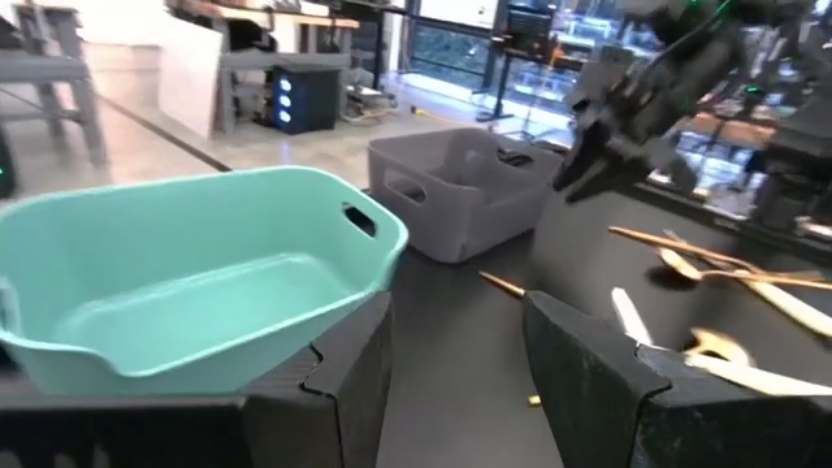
Taken left-right from the claw, the teal bin near (177, 280) is located 187 millimeters to the left.
The axial distance from the jaws to the teal bin near (177, 280) is 178 millimeters.
